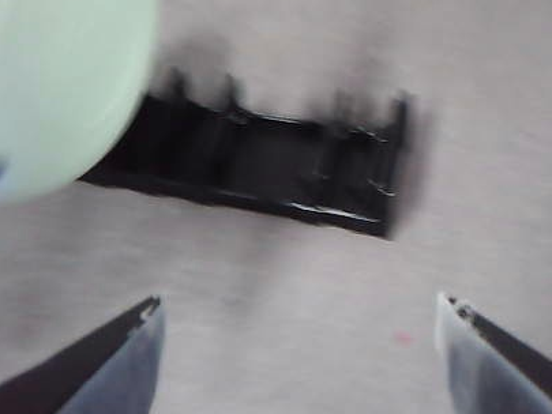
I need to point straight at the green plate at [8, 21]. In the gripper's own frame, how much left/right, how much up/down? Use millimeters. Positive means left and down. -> 135, -45
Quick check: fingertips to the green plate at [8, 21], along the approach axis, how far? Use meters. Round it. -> 0.17
